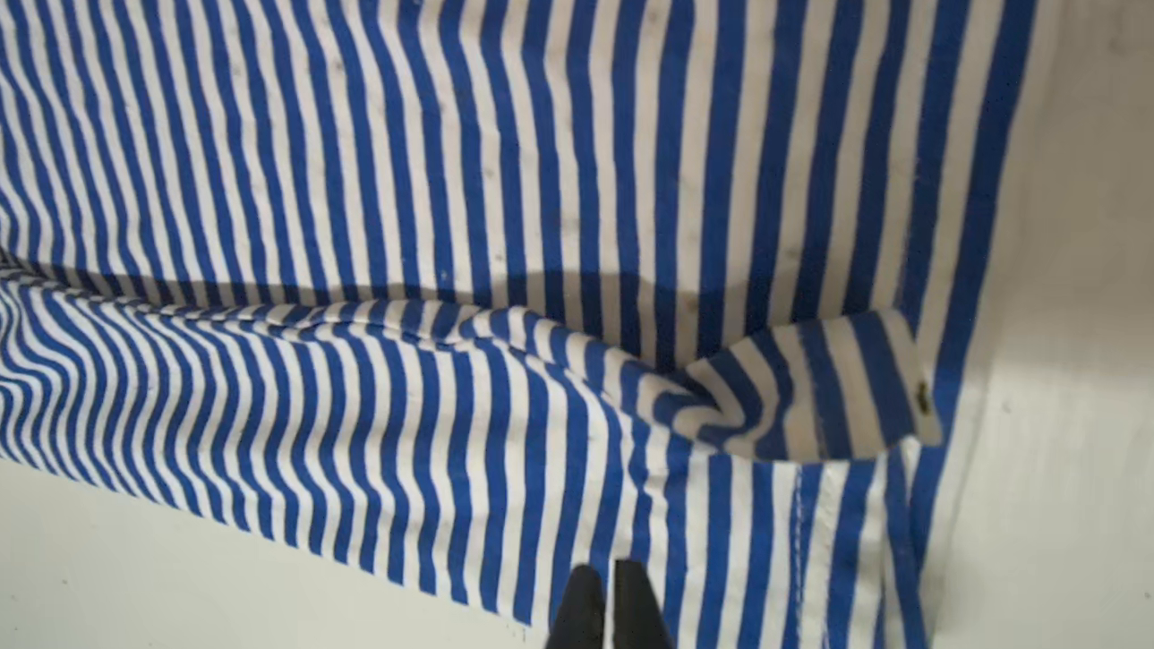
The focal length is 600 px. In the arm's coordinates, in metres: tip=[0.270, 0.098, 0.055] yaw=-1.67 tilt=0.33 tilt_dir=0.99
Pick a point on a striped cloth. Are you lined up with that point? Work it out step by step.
Striped cloth: at (365, 140)
Going straight down, the gripper lands at: (650, 433)
Error right in the picture: about -0.069 m
Error up in the picture: about 0.057 m
Picture right, in the arm's axes = (cos(yaw), sin(yaw)) = (cos(-1.67), sin(-1.67)) = (-0.099, -0.995)
Picture up, in the arm's axes = (-sin(yaw), cos(yaw)) = (0.995, -0.099)
Move = error right * picture right + error up * picture up = -0.069 * (-0.099, -0.995) + 0.057 * (0.995, -0.099) = (0.064, 0.063) m
Target = tip + move = (0.270, 0.098) + (0.064, 0.063) = (0.334, 0.161) m
Distance to move = sqrt(0.064^2 + 0.063^2) = 0.090 m
Lined up (within 0.02 m)? 0.090 >= 0.02, so no
